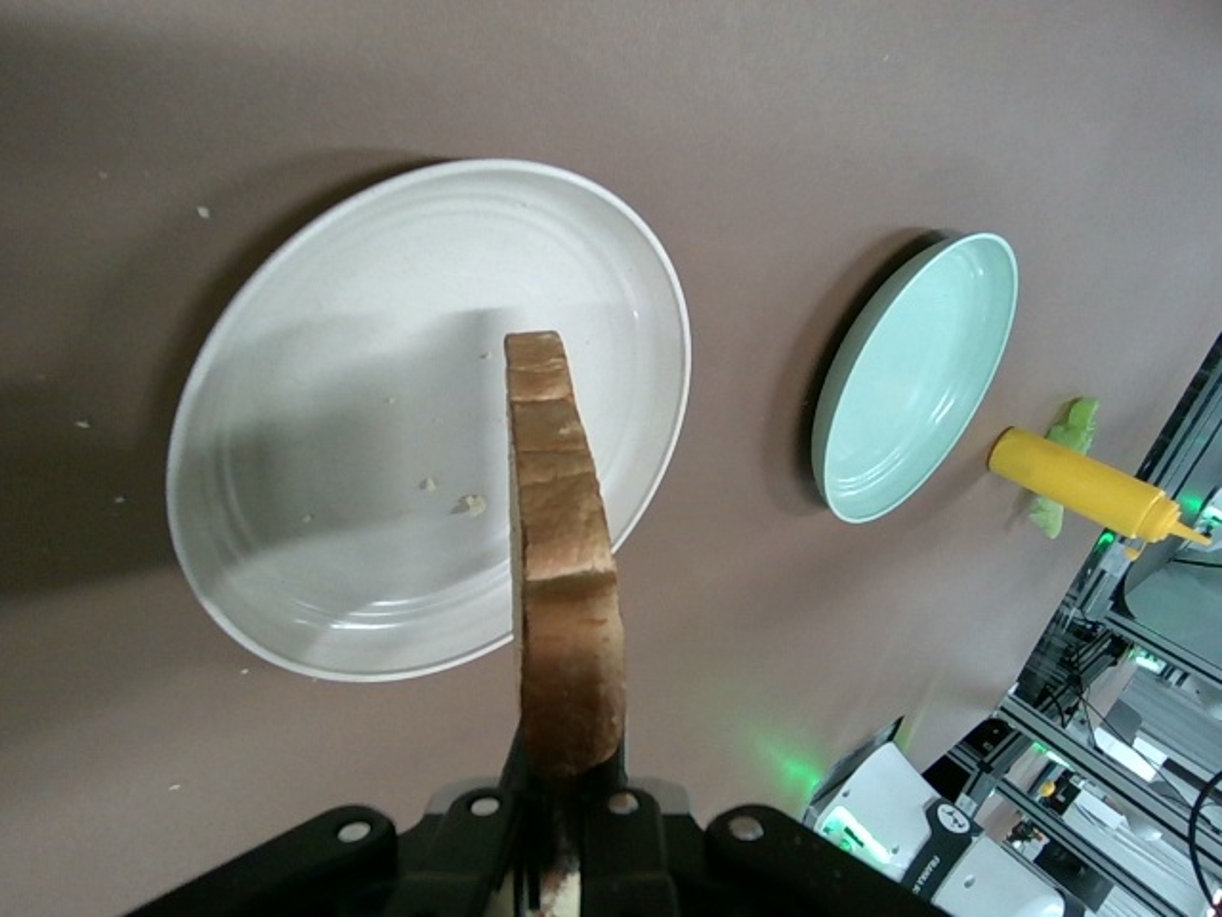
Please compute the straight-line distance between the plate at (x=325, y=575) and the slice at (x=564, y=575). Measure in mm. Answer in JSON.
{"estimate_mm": 190}
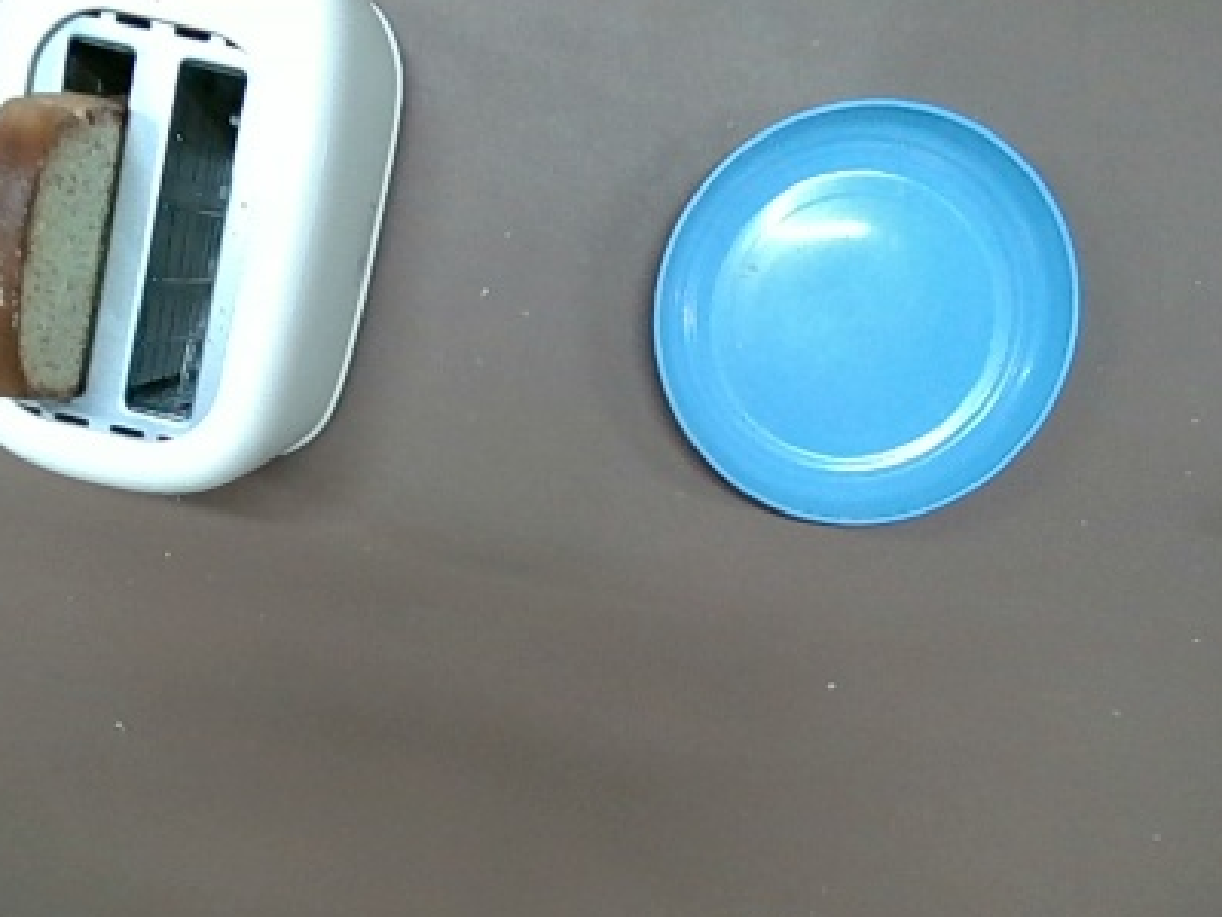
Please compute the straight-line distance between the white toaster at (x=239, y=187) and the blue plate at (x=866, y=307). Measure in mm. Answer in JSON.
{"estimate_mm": 310}
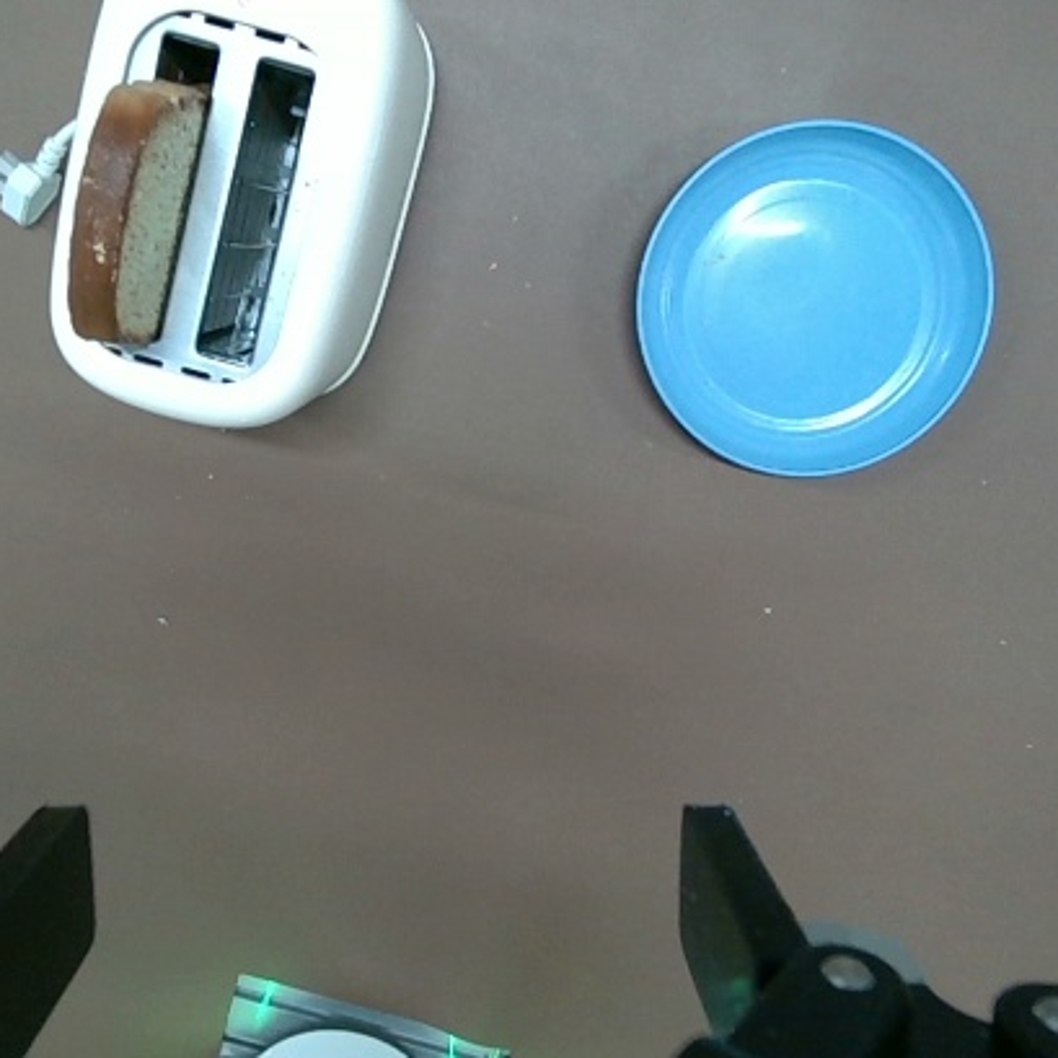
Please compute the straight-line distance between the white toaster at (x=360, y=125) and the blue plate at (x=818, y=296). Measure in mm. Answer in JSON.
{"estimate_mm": 295}
